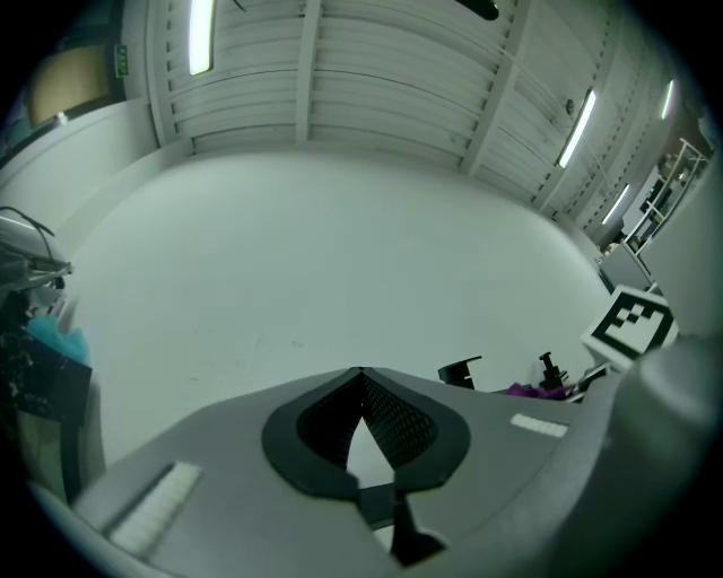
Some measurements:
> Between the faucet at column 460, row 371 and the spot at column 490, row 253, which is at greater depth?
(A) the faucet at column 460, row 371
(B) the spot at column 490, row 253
B
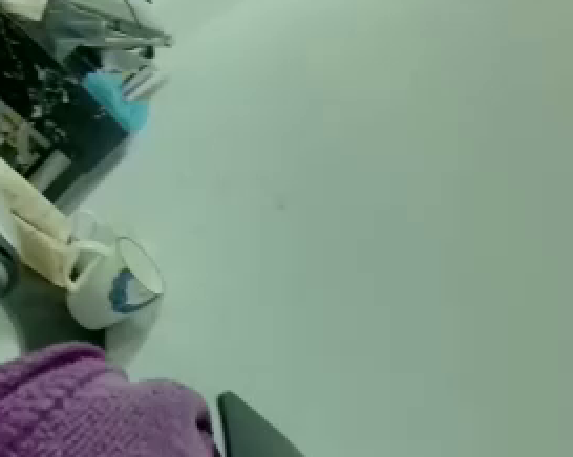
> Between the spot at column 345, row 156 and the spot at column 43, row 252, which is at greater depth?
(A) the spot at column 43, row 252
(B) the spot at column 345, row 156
B
